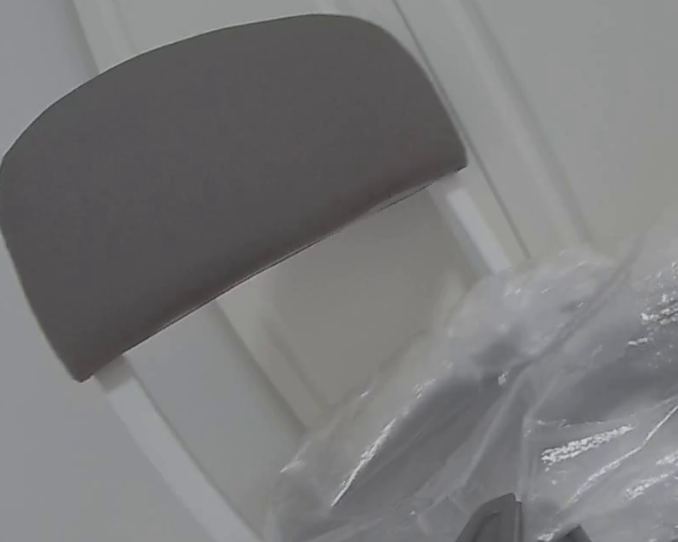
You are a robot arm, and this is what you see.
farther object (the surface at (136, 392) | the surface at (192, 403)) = surface at (192, 403)
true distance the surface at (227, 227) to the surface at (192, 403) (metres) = 0.55
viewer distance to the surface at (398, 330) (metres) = 0.55
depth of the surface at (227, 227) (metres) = 0.34
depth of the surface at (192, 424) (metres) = 0.78
